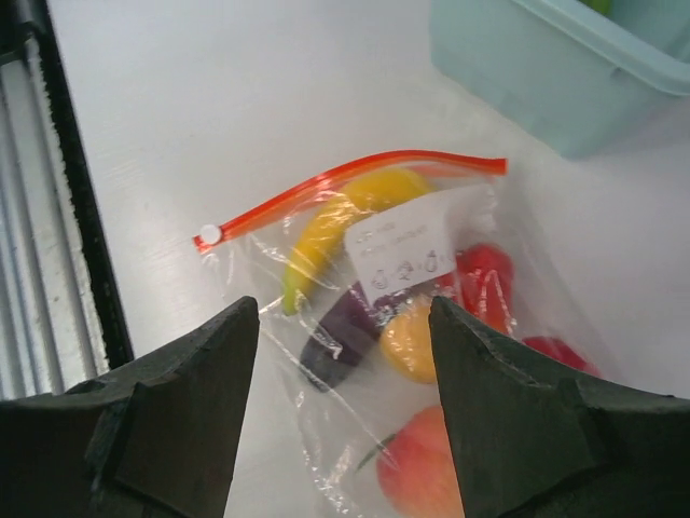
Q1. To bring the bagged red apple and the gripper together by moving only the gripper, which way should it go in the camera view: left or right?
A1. right

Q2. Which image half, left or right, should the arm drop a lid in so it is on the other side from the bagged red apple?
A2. left

